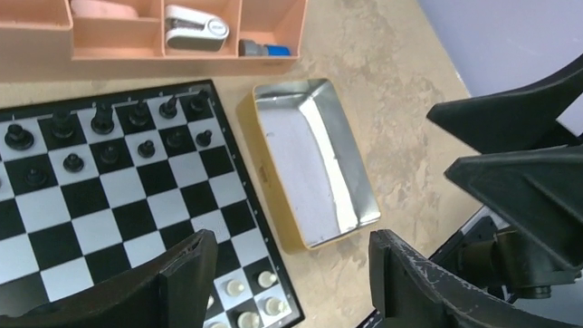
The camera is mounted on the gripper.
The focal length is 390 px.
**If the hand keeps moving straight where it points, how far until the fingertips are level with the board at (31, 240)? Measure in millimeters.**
87 mm

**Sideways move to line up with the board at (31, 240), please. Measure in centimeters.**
22.3 cm left

